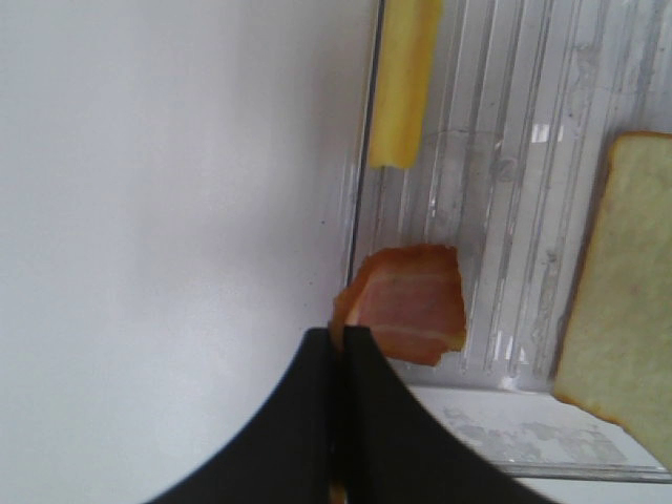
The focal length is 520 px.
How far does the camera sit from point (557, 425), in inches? 8.0
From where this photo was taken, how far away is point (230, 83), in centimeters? 19.0
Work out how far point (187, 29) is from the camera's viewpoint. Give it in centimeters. 18.6
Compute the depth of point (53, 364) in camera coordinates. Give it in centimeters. 20.0
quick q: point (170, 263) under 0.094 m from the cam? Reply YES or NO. NO
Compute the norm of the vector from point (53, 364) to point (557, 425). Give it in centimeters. 19.5
